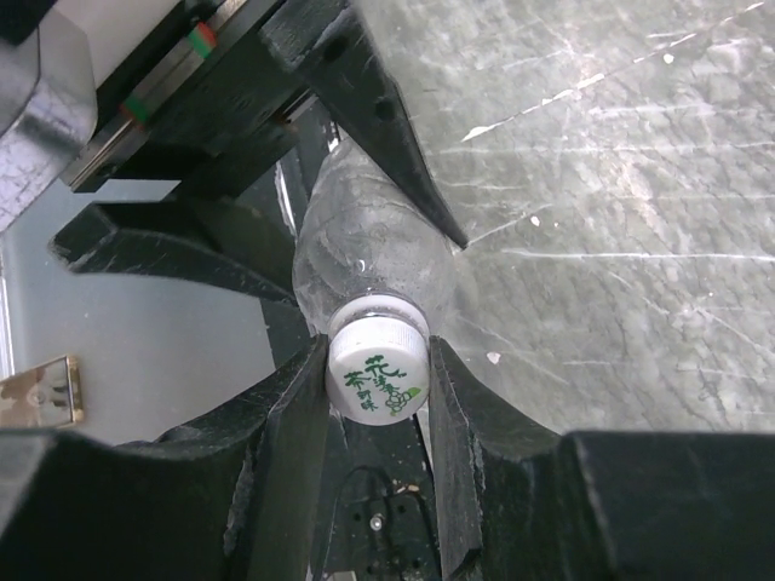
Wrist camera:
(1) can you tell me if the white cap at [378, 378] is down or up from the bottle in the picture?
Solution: down
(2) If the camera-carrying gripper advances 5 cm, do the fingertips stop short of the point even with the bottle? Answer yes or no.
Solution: no
